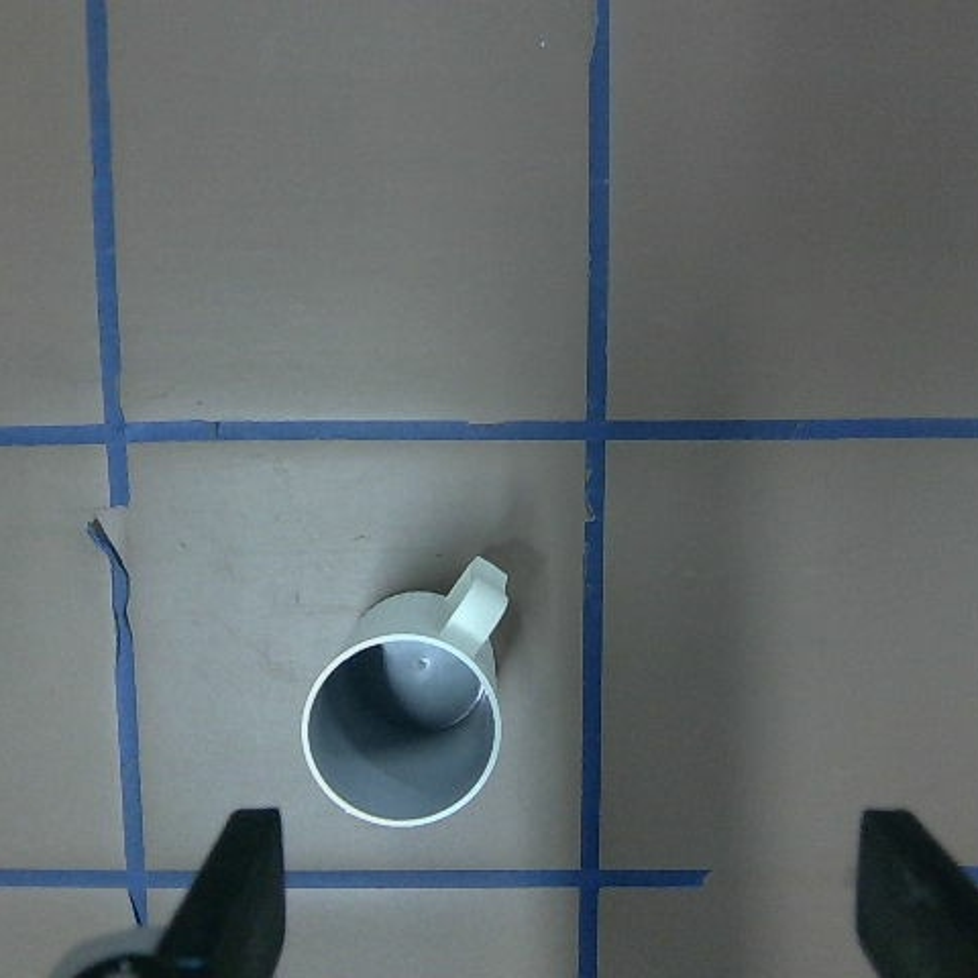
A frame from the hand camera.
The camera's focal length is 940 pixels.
Approach-axis distance from fingertips to the cup, please. A rough figure will do.
=> 30cm
What's the horizontal offset of the cup from the tool tip in this view? A rough figure will do.
=> 6cm left
